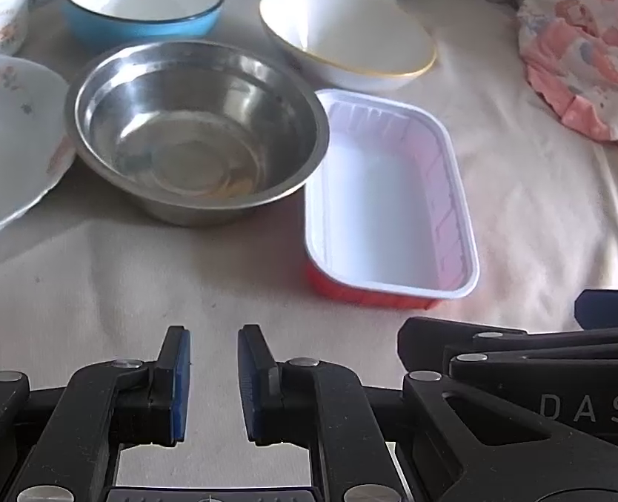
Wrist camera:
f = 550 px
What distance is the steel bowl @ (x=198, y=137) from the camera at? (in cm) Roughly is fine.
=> 39 cm
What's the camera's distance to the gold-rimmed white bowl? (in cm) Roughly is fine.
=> 49 cm
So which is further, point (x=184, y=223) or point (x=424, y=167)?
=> Point (x=424, y=167)
